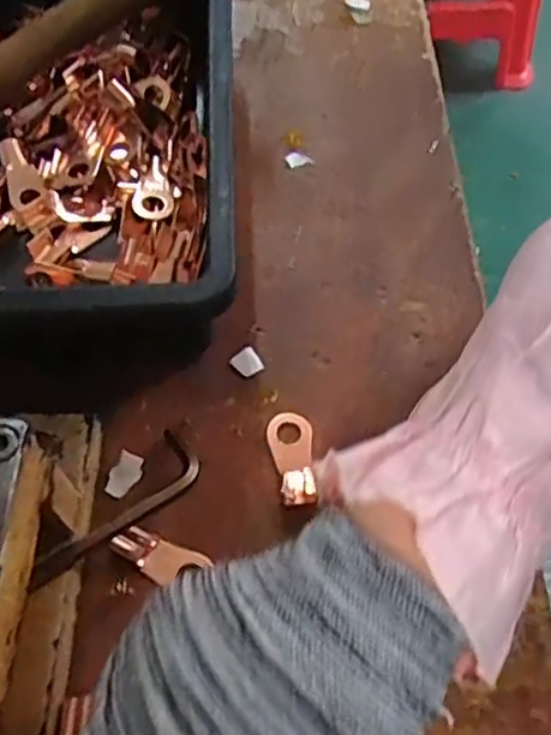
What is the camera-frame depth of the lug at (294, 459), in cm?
31.0
